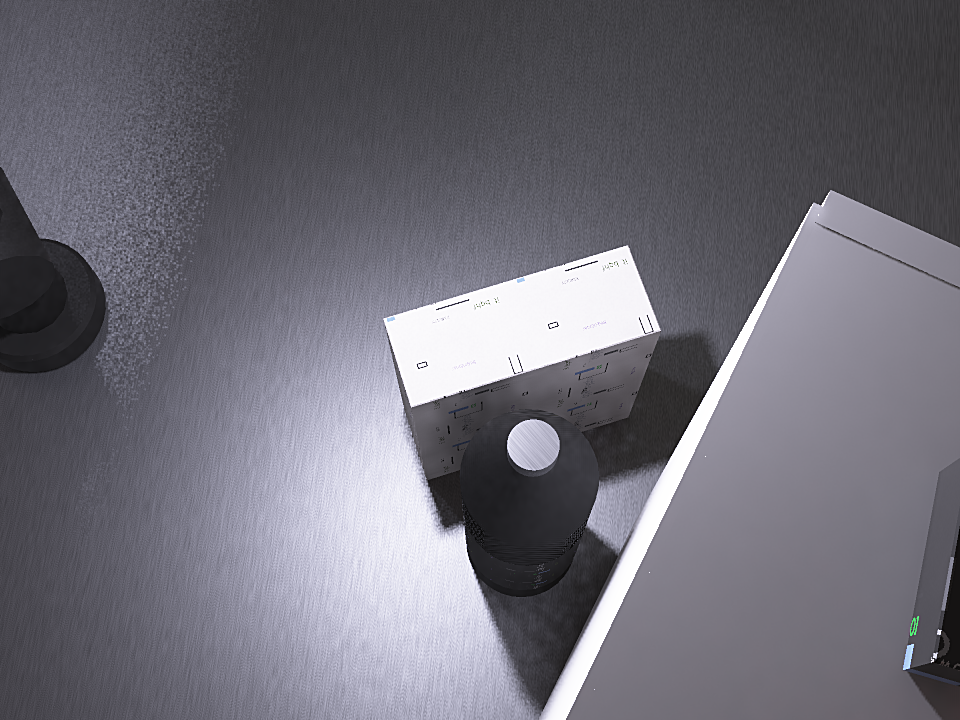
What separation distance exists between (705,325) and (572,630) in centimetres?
28.1

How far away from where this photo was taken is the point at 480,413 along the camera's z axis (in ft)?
2.944

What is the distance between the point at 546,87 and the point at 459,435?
0.378 meters

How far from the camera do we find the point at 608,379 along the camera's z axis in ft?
3.018

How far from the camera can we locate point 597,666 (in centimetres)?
40.5

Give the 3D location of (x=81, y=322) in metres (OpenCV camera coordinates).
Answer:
(-0.328, -0.031, 1.043)

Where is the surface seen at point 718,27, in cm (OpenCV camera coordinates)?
(22.0, -30.6, 116.7)

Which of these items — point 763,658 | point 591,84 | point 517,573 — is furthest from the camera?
point 591,84

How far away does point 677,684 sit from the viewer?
1.321 ft

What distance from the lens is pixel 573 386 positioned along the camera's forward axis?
0.908m

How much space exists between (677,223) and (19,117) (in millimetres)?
598

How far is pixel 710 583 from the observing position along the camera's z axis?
1.354ft

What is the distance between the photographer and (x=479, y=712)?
97.7 cm

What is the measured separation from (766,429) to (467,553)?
0.610 m

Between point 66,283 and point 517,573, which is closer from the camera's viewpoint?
point 517,573

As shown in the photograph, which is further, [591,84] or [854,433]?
[591,84]

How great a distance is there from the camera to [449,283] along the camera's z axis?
3.573ft

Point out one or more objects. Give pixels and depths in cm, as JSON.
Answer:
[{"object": "bottle", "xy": [526, 499], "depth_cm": 75.3}]
